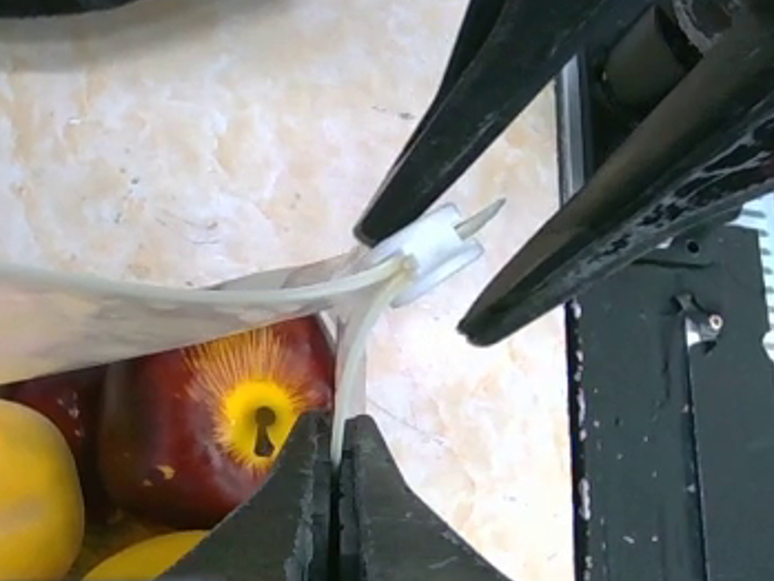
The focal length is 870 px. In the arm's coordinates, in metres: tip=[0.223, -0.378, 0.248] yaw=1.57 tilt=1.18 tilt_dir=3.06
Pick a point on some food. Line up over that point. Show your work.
Food: pixel (198, 420)
Spot straight below the gripper: (244, 534)
Gap right in the image ~ -0.023 m
Gap up in the image ~ 0.016 m
Image right, in the arm's axes = (cos(yaw), sin(yaw)) = (cos(1.57), sin(1.57)) = (0.001, 1.000)
Image up, in the arm's axes = (-sin(yaw), cos(yaw)) = (-1.000, 0.001)
Move = gap right * image right + gap up * image up = -0.023 * (0.001, 1.000) + 0.016 * (-1.000, 0.001) = (-0.016, -0.023) m
Target = tip + move = (0.223, -0.378) + (-0.016, -0.023) = (0.207, -0.401) m
Distance to move = sqrt((-0.016)**2 + (-0.023)**2) = 0.028 m
Lined up already (within 0.02 m)? 0.028 >= 0.02, so no
